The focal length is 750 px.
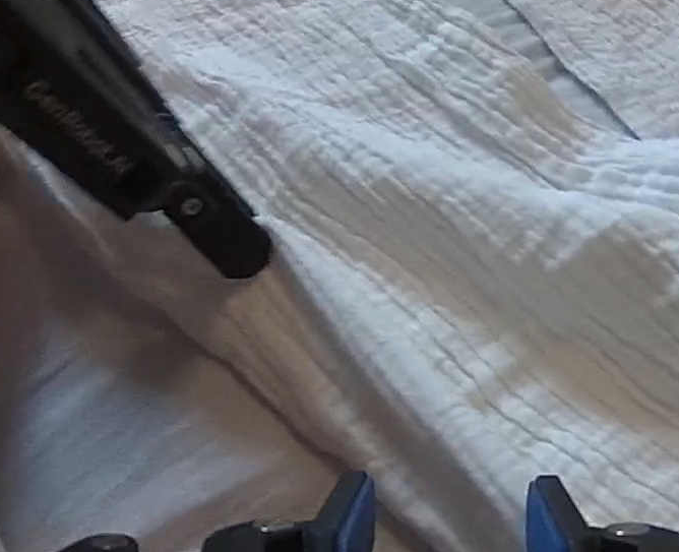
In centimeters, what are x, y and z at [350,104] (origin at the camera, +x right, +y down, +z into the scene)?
(0.3, -6.8, 29.8)

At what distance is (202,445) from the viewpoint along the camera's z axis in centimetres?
22.4

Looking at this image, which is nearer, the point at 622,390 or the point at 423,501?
the point at 423,501

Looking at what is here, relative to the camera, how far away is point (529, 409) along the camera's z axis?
0.214m

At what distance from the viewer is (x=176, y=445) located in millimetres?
225

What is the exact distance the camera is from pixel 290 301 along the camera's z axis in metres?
0.223

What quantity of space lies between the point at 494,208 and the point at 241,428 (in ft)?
0.335

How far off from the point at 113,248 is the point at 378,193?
0.300 feet

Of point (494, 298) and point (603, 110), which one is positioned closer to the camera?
point (494, 298)

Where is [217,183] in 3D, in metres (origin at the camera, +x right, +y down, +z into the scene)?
(-0.030, -0.022, 0.182)

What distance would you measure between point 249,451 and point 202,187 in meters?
0.083

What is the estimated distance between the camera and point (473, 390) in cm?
21.8

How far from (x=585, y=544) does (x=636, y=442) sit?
0.424 feet

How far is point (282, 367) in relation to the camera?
221mm

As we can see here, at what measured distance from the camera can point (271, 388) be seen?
224 mm

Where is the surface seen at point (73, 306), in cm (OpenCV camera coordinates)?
(-9.5, 1.0, 26.0)

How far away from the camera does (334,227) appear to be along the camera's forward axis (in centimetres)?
25.6

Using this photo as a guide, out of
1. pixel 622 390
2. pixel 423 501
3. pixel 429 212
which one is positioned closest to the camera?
pixel 423 501

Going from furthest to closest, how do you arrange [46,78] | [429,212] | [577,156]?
[577,156] > [429,212] > [46,78]

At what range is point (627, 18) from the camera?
0.331 meters

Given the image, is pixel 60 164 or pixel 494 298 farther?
pixel 494 298

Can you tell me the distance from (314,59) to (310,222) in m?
0.092

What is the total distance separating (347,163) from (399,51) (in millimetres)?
83
